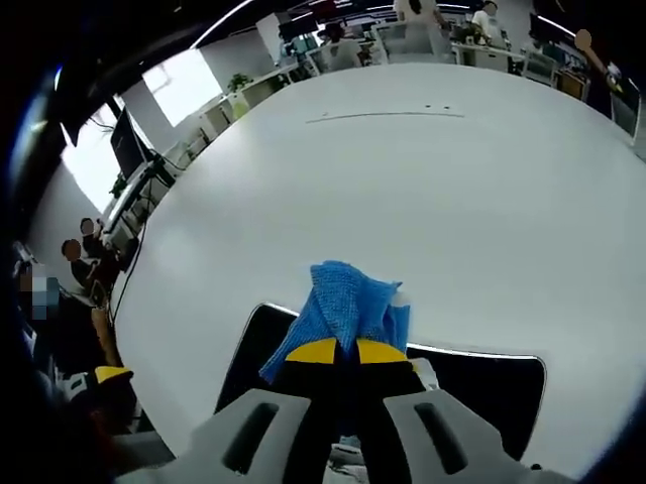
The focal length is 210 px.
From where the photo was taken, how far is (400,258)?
0.523ft

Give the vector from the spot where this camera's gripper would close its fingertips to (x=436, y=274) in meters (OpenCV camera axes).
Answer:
(0.064, -0.033, 0.015)

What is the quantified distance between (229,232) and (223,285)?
0.08 m

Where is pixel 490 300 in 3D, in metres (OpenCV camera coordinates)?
(0.110, 0.040, 0.117)

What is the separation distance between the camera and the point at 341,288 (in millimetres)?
117

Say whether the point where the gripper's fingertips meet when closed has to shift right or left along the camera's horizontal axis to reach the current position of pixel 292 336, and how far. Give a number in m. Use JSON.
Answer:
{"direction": "left", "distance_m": 0.036}

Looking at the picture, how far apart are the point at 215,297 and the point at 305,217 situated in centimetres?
13.0

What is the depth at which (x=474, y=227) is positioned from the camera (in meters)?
0.15

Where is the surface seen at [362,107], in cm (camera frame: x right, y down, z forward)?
(5.7, -27.5, 35.8)

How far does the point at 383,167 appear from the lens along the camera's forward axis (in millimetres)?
229

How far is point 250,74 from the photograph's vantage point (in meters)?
3.13

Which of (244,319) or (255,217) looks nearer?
(244,319)

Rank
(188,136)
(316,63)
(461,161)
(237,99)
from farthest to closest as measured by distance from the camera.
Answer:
(188,136) → (237,99) → (316,63) → (461,161)

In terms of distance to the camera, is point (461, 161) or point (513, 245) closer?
point (513, 245)

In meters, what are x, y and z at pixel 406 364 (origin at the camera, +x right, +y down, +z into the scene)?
(0.032, 0.053, 0.079)

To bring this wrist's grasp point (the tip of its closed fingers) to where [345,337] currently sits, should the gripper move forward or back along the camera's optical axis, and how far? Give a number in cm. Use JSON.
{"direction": "back", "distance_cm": 2.6}

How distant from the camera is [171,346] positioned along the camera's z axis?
17.5 cm

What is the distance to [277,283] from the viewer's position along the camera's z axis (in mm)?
181

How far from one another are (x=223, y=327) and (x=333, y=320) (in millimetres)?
127

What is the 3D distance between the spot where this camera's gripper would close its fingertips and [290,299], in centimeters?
6.2

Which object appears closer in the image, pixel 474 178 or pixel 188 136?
pixel 474 178

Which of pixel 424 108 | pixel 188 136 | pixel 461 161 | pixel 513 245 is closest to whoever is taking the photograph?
pixel 513 245

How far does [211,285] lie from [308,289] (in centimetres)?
12.2

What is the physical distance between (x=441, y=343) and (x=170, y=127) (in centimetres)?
491.8

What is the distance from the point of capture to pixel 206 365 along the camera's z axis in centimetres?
15.2

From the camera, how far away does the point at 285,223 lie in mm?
223

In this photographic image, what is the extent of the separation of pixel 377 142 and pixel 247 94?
362.0cm
